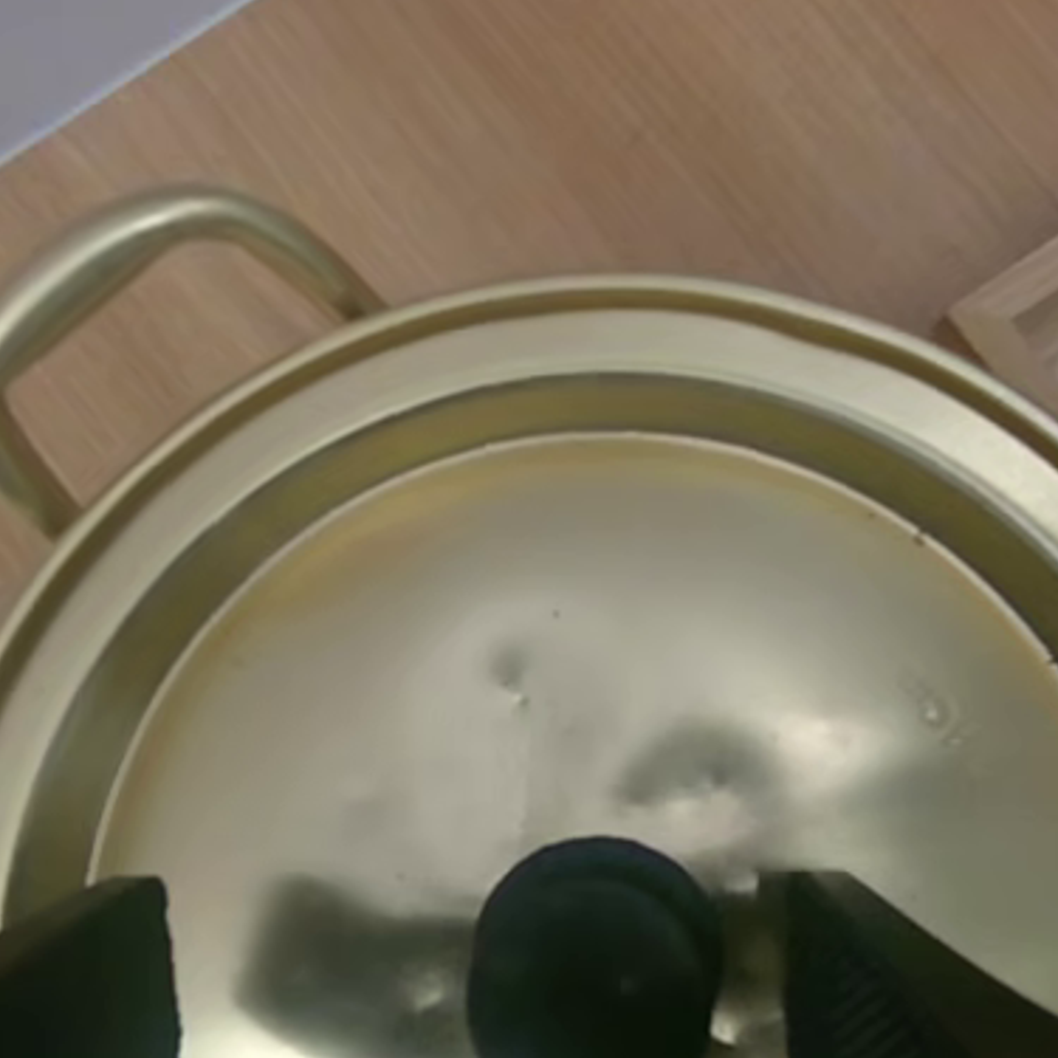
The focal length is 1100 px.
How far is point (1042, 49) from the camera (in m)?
0.221
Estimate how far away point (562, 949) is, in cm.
10.3
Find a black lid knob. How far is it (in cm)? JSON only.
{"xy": [596, 935], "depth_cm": 10.3}
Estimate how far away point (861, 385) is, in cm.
13.7
